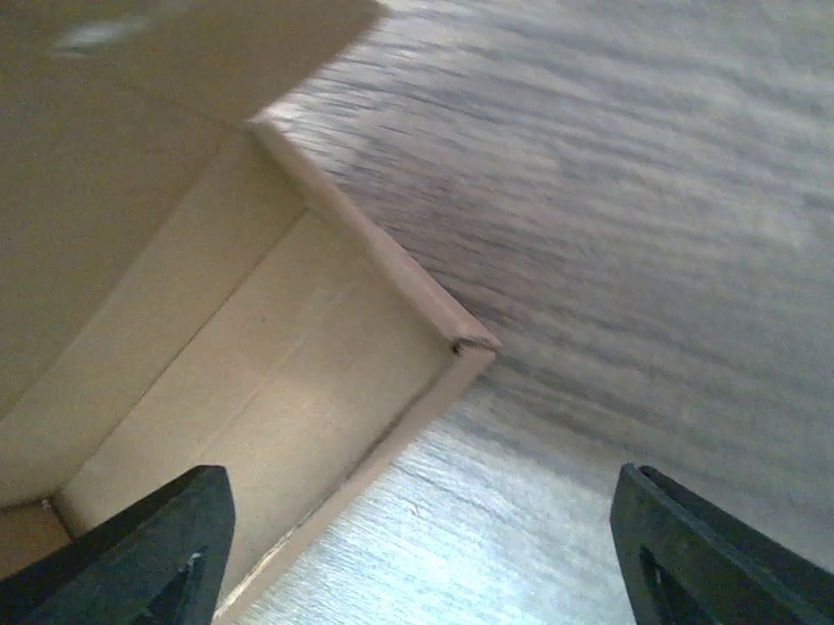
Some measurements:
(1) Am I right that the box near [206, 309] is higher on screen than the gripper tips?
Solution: Yes.
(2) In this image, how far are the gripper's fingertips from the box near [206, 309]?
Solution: The box near [206, 309] is 13.2 centimetres away.
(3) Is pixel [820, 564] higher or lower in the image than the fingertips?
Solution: In the image, pixel [820, 564] appears lower than the fingertips.
